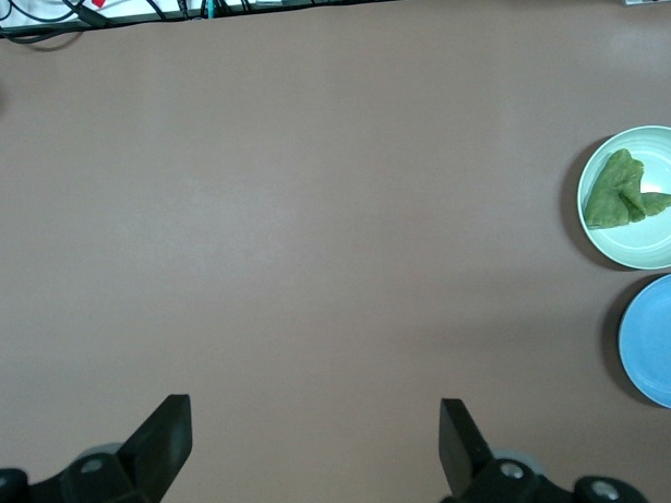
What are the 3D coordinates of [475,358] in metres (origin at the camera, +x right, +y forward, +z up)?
(0.206, 0.614, -0.158)

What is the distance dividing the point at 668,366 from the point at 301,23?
2.393 ft

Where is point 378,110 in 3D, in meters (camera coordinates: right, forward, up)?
(0.063, 0.620, 0.206)

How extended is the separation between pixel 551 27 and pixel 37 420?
3.178ft

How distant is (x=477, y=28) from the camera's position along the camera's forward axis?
613 millimetres

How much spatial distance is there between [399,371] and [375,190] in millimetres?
269

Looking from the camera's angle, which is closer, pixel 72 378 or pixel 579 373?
pixel 579 373

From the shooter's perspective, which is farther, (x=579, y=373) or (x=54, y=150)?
(x=54, y=150)

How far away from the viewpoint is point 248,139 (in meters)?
0.630

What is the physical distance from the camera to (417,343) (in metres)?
0.619

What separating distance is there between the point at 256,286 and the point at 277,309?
0.046 metres

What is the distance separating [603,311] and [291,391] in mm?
474

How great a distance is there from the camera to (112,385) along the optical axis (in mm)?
643

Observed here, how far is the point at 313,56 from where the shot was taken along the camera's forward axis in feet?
2.052

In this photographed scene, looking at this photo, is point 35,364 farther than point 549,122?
Yes

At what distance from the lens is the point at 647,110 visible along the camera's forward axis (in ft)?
1.968

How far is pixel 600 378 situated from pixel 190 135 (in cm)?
70.4

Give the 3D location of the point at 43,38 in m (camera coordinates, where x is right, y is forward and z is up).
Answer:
(-0.441, 0.647, 0.320)

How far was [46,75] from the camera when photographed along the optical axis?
646mm

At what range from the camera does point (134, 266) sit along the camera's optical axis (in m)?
0.640

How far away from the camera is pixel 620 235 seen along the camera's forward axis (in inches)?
23.56
